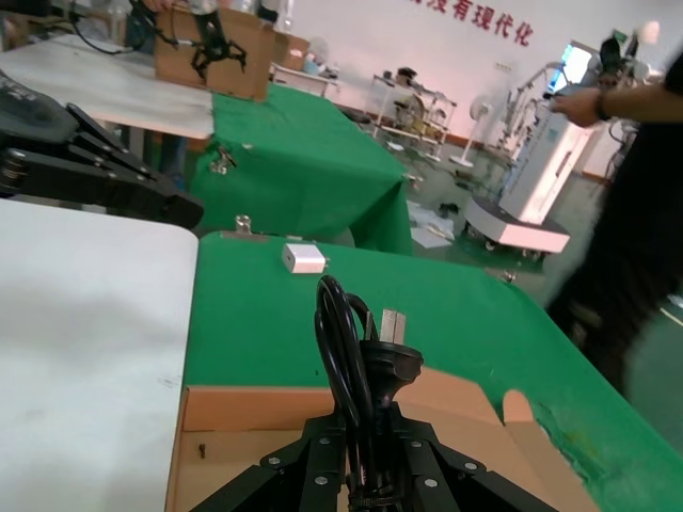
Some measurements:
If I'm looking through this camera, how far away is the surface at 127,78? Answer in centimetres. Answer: 134.7 centimetres
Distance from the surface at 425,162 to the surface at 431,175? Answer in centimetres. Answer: 53.4 centimetres
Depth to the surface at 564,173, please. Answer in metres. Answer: 2.916 metres
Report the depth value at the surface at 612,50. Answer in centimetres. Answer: 272.1 centimetres
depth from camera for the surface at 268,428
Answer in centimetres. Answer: 38.2 centimetres
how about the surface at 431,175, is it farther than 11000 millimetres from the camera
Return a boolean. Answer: false
